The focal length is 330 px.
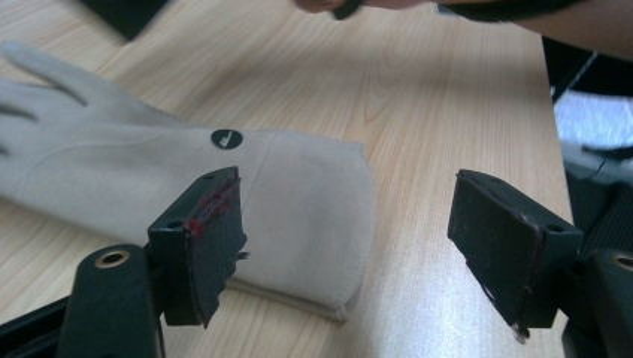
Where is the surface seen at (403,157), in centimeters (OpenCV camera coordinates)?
(5.4, -1.4, 20.1)

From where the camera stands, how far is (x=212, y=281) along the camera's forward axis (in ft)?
0.260

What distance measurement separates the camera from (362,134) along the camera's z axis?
213mm

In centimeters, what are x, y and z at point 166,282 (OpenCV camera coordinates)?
(-3.2, 2.2, 6.9)

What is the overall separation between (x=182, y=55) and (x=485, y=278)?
27.0cm

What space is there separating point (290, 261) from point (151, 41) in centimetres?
24.6

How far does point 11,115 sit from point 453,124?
9.96 inches

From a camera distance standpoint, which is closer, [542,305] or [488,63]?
[542,305]

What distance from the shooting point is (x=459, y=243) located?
0.319ft

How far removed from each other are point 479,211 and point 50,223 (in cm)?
19.3

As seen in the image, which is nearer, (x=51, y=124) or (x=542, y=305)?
(x=542, y=305)

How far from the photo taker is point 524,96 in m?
0.249

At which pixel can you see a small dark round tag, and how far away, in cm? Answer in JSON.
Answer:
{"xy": [226, 137], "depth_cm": 15.8}

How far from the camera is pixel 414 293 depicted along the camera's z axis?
14.6 cm

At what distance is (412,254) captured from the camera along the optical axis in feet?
0.519

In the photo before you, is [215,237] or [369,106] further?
[369,106]

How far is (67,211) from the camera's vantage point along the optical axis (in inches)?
5.62

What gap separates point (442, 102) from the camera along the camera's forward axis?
0.239 meters
